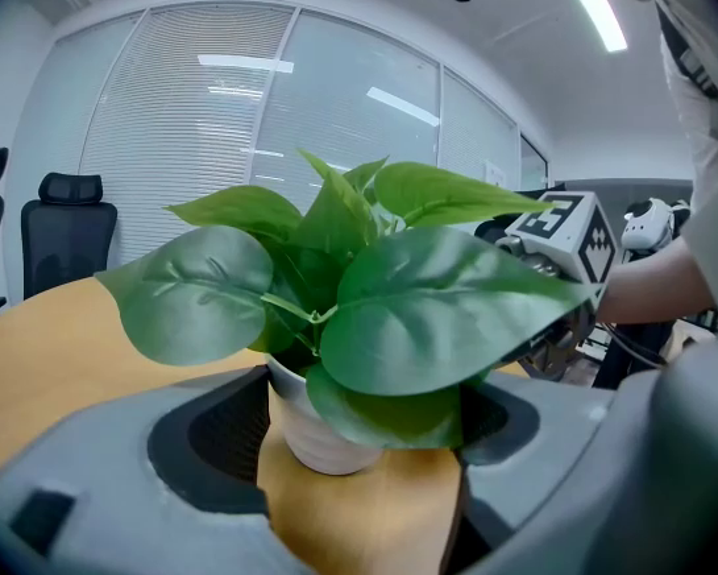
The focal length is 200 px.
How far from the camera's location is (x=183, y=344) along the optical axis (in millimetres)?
91

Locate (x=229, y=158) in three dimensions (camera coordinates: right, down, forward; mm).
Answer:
(-634, -619, 750)

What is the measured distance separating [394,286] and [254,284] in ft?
0.262

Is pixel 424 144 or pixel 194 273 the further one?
pixel 424 144

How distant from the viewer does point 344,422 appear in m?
0.097

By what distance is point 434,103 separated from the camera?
1055mm

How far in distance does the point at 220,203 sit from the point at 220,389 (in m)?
0.115

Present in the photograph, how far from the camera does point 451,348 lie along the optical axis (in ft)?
0.271

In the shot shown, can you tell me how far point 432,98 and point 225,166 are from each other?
1.470 m

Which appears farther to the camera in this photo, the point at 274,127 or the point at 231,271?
the point at 274,127

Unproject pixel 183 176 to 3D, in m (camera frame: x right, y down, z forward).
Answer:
(-0.862, -0.529, 0.689)

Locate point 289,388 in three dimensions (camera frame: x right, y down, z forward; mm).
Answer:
(-44, 65, 117)

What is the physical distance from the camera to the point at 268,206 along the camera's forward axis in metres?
0.118

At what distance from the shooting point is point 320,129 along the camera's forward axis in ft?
2.831

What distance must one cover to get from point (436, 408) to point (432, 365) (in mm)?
37

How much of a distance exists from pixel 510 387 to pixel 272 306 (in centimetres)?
13.7

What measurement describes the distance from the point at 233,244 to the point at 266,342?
0.065 m

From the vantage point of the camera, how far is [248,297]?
0.350ft

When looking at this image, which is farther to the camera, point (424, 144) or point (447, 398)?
point (424, 144)

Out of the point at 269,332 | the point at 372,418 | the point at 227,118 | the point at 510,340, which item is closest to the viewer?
the point at 510,340

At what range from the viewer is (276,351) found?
12.3cm

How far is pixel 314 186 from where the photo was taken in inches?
36.80

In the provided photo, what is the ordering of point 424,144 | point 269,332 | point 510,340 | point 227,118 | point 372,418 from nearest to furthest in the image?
point 510,340 < point 372,418 < point 269,332 < point 227,118 < point 424,144
